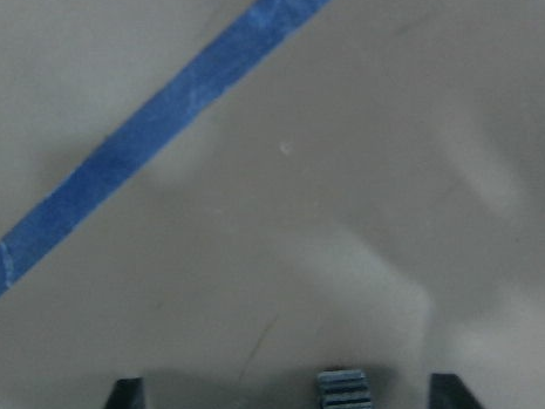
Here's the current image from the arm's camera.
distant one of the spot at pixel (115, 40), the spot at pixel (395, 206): the spot at pixel (395, 206)
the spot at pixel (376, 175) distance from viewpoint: 5.2 inches
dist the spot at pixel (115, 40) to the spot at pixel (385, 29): 2.3 inches
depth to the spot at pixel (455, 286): 5.8 inches
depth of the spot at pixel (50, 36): 4.4 inches
